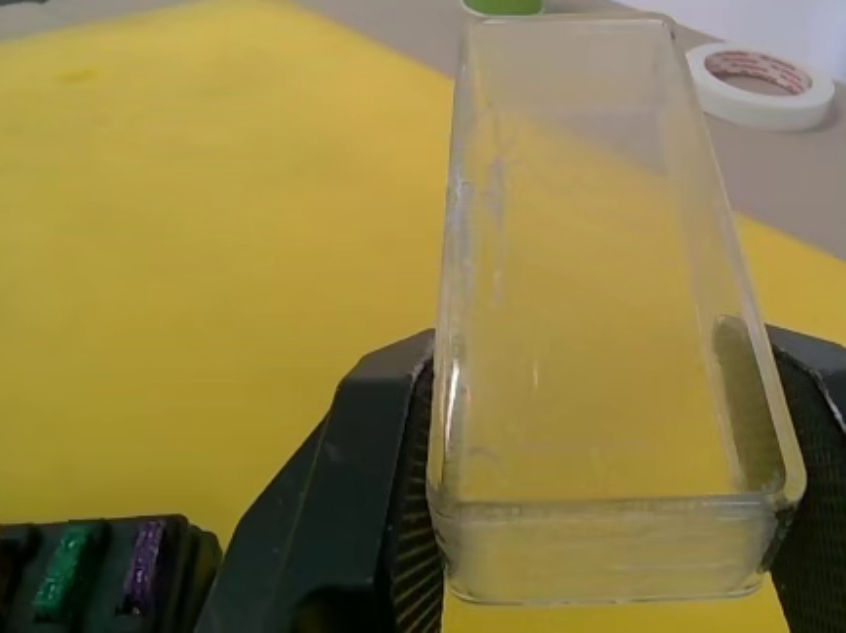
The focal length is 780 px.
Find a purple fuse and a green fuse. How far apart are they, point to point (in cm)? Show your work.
Purple fuse: pixel (141, 590), depth: about 15.4 cm
Green fuse: pixel (67, 573), depth: about 15.3 cm
Offset in the image plane: about 1.5 cm
Depth offset = 15.4 - 15.3 = 0.1 cm
Total distance = sqrt(offset in the image plane^2 + depth offset^2) = sqrt(1.5^2 + 0.1^2) = 1.5 cm
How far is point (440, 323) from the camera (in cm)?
8.7
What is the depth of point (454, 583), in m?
0.081
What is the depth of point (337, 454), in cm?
6.8
